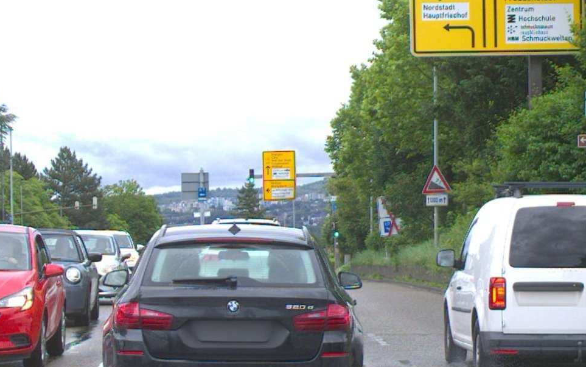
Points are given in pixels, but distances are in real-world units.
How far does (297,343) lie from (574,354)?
5915mm

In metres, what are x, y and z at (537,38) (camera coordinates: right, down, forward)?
(5.06, -2.98, 43.25)

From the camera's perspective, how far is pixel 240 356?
13503 millimetres

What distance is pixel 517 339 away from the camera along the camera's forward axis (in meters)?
19.0

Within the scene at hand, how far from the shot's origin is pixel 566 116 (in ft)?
128

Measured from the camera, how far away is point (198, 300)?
1350 centimetres

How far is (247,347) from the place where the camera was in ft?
44.7

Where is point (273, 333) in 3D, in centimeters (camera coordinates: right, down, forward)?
(-13, 97, 1358)

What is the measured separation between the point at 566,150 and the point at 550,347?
2032cm

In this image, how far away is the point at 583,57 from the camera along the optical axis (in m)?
45.7

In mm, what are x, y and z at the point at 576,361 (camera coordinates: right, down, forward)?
(2598, 1617, 19102)

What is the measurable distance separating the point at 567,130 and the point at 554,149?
0.52 m

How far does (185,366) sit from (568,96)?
2673 centimetres

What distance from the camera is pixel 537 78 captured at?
45.2m

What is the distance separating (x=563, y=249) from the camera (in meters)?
19.1

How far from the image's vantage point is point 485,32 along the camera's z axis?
43233 mm
